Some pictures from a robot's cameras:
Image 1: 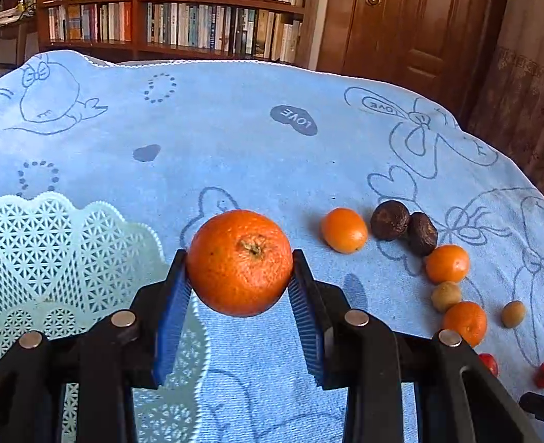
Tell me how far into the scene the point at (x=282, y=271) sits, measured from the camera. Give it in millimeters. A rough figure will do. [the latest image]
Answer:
around 109 mm
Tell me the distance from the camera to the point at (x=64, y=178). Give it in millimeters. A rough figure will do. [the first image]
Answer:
around 264 mm
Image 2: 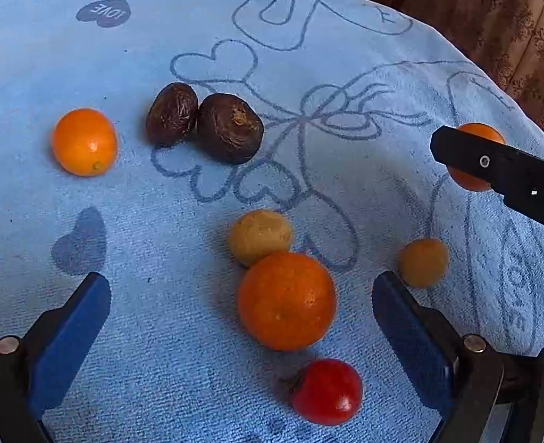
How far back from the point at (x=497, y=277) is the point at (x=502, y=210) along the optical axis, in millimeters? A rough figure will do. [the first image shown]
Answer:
around 82 mm
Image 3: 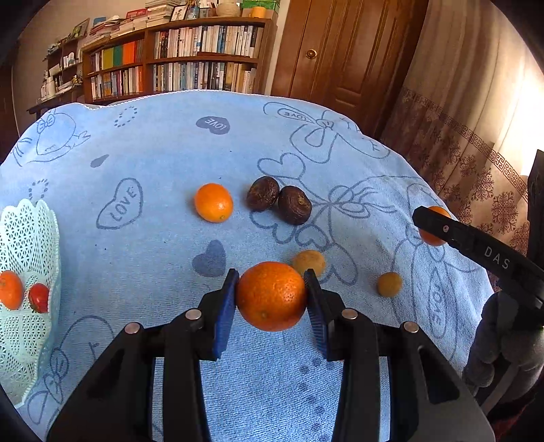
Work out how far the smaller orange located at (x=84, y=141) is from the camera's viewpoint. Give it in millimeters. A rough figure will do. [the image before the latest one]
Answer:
around 146 mm
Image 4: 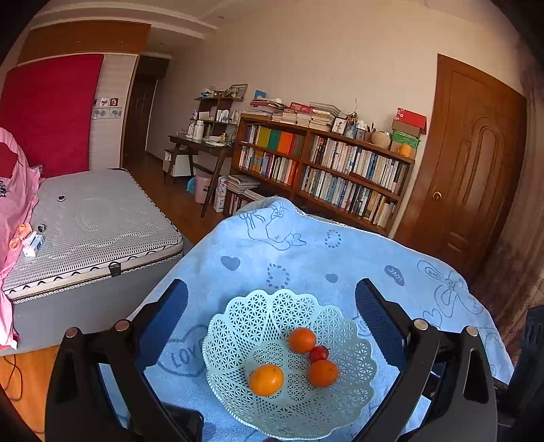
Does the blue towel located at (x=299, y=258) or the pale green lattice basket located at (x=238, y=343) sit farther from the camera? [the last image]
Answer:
the blue towel
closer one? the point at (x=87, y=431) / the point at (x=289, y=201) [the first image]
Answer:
the point at (x=87, y=431)
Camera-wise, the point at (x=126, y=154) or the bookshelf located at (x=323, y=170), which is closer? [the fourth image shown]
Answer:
the bookshelf located at (x=323, y=170)
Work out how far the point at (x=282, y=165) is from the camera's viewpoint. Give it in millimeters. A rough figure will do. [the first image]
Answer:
around 345 mm
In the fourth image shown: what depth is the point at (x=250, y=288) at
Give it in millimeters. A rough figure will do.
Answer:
around 324 mm
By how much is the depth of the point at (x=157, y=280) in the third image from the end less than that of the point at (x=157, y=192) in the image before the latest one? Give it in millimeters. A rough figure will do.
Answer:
74 mm
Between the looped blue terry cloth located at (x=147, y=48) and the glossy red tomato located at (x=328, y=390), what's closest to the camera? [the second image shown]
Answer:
the glossy red tomato
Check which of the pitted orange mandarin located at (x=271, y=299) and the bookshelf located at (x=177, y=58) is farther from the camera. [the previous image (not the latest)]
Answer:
the bookshelf
